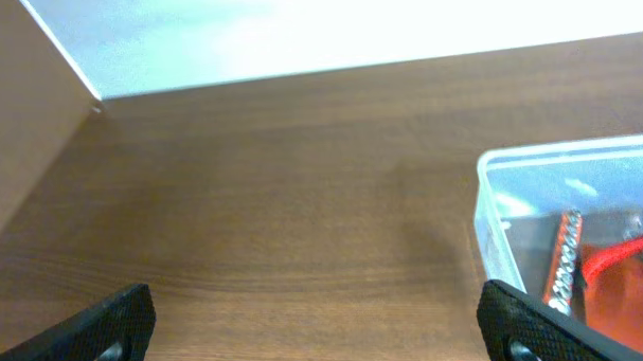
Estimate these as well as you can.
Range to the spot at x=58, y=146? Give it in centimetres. 61.0 cm
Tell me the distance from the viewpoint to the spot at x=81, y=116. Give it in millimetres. 660 mm
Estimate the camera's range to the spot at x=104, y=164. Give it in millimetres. 561 mm
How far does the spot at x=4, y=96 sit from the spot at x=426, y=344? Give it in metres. 0.684 m
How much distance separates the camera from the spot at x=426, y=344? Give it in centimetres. 31.2 cm
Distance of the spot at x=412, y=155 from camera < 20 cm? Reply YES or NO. NO
